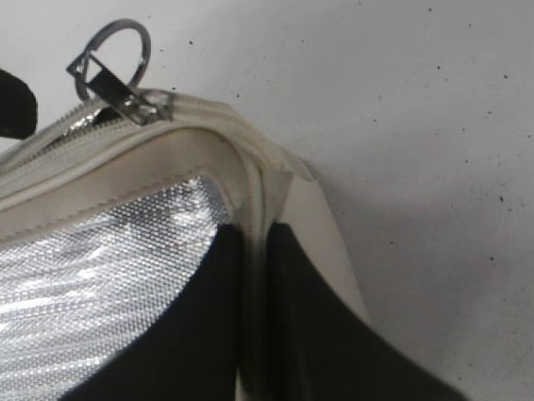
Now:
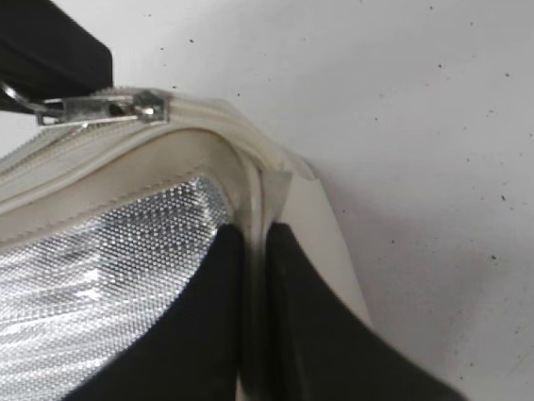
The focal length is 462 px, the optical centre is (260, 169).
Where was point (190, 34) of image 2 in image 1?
[189, 36]
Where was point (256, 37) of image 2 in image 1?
[255, 38]
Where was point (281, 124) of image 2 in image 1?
[280, 125]
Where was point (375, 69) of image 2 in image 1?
[373, 70]
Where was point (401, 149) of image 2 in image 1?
[399, 150]
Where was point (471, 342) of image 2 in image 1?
[469, 343]
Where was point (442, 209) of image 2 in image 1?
[441, 210]
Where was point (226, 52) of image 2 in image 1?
[226, 53]
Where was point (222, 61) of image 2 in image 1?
[221, 63]
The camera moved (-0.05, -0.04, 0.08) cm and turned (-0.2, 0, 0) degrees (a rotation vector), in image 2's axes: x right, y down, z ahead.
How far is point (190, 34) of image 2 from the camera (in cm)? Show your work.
Same point in image 1: (189, 36)
Lens distortion: small
Corrected for the turn = (189, 36) rotated by (0.2, 0, 0) degrees = (189, 34)
Parallax in x = 189 − 190 = -1 px, too small to triangulate
Depth ≈ 25.3 cm
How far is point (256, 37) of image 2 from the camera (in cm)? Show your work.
Same point in image 1: (255, 38)
Lens distortion: small
Corrected for the turn = (255, 38) rotated by (0.2, 0, 0) degrees = (255, 36)
Parallax in x = 255 − 256 = -1 px, too small to triangulate
Depth ≈ 24.4 cm
